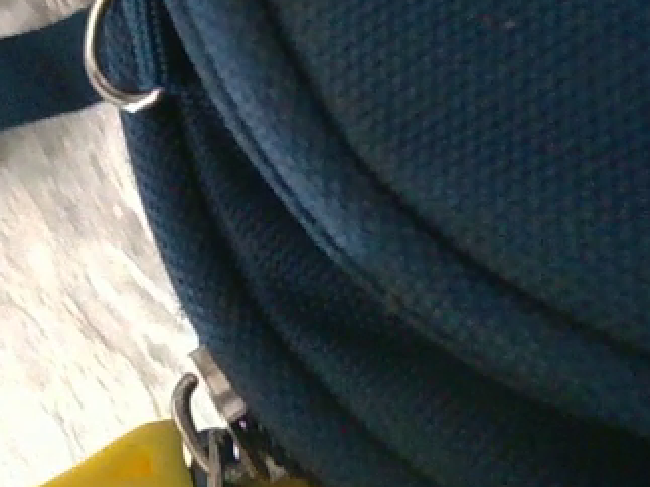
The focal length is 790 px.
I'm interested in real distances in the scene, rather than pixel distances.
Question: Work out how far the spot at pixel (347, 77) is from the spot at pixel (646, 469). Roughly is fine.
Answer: 4 centimeters.

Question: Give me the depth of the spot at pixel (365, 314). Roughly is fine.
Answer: 7 centimeters.

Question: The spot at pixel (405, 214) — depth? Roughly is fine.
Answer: 6 centimeters.

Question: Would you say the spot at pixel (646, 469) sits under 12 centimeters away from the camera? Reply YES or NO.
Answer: YES.

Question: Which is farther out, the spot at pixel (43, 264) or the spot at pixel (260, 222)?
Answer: The spot at pixel (43, 264).

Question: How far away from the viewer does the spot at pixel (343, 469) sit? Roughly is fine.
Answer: 7 centimeters.

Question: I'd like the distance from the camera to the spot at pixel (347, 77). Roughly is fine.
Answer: 6 centimeters.

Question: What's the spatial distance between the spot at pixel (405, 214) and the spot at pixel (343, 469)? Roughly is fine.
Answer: 2 centimeters.

